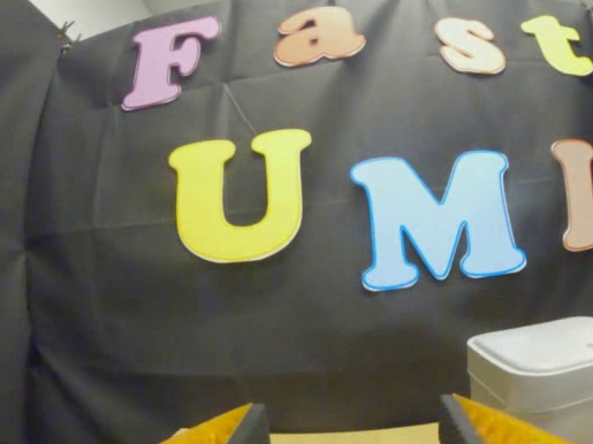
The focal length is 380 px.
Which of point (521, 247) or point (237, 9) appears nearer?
point (521, 247)

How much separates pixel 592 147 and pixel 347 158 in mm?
708

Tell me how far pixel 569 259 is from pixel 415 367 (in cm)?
50.8

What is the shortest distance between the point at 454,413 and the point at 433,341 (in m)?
0.72

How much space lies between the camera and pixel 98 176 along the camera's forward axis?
901mm

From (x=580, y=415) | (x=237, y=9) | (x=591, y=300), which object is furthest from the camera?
(x=237, y=9)

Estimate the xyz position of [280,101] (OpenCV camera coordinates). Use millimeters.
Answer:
(-47, -351, 903)

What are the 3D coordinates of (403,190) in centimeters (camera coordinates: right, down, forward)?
(24.0, -8.3, 80.4)

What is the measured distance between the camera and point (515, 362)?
33.8cm

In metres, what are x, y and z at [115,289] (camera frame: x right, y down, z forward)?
(-0.462, 0.183, 0.841)

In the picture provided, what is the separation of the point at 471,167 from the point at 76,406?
1293 millimetres

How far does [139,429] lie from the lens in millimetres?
782

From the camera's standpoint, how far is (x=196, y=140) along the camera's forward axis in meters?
0.90

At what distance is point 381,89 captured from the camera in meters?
0.86

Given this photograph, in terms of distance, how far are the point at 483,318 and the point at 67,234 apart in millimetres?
1093

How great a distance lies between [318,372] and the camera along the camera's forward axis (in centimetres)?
77.6

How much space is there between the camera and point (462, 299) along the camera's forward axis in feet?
2.47

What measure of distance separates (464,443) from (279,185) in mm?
786

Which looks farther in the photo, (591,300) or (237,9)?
(237,9)

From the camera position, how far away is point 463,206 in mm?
778

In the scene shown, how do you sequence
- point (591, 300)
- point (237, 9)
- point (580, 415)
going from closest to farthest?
point (580, 415) → point (591, 300) → point (237, 9)

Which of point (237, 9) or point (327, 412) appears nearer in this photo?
point (327, 412)

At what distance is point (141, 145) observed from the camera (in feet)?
2.98
